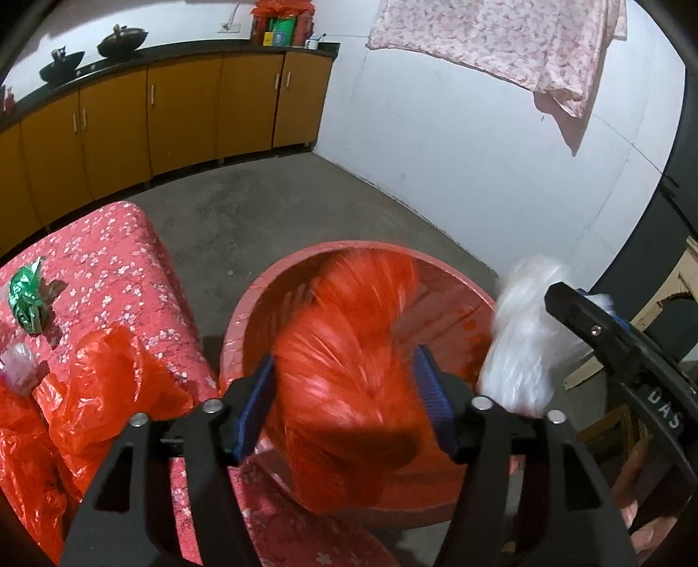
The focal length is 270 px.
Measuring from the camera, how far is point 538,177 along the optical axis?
33.80 inches

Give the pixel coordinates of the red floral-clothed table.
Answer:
(110, 262)

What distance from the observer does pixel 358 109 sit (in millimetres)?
1385

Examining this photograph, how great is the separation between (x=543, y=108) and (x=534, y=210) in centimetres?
46.1

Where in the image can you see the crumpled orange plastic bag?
(350,362)

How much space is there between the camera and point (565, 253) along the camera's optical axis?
88.5 centimetres

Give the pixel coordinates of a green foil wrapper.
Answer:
(28,300)

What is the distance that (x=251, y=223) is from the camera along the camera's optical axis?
3.616 ft

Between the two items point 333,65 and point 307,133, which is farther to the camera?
point 307,133

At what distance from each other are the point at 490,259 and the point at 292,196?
104.8cm

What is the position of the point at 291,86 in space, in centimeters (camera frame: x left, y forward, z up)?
(35.5, 130.0, 121.3)

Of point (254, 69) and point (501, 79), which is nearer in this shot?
point (501, 79)

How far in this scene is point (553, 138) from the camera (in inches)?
28.73

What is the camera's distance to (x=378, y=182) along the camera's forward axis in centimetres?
152.5

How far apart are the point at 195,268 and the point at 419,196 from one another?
1.144 m

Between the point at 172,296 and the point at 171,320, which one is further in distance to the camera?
the point at 172,296

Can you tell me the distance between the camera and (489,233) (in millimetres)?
1147

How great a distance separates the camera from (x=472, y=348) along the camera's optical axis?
0.903 ft

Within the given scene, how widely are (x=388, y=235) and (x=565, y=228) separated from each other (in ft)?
2.715

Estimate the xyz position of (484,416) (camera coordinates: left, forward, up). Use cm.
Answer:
(-4.1, 6.7, -4.0)

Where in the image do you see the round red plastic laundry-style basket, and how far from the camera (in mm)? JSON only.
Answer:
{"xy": [244, 319], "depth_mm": 199}
